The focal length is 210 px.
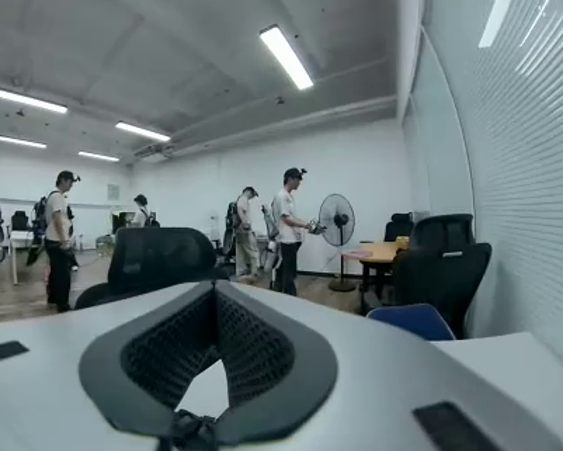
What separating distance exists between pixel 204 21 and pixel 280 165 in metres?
2.791

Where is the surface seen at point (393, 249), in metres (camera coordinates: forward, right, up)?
(2.489, 1.289, -0.297)

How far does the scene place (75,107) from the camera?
2.515 meters

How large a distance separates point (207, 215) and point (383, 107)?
162.88 inches

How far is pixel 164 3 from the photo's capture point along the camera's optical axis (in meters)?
1.375

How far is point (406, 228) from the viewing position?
11.034 feet

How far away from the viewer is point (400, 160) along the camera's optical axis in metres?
3.356

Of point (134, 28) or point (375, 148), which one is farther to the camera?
point (375, 148)

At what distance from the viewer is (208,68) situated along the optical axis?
2791 mm

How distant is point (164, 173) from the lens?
5.227m

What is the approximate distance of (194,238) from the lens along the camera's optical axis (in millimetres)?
646

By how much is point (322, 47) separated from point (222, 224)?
12.790ft

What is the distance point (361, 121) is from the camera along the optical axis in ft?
11.427

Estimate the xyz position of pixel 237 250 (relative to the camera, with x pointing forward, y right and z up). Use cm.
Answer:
(389.8, -77.8, -47.7)

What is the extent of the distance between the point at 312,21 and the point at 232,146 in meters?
2.969

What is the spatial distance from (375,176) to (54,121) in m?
7.031

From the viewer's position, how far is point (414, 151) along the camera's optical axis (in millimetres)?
2613

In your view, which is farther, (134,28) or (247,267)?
(247,267)

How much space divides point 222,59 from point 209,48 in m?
0.332

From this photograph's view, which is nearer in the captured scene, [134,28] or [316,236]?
[134,28]

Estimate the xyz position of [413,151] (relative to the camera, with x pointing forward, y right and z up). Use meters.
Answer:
(2.691, 1.814, 0.899)
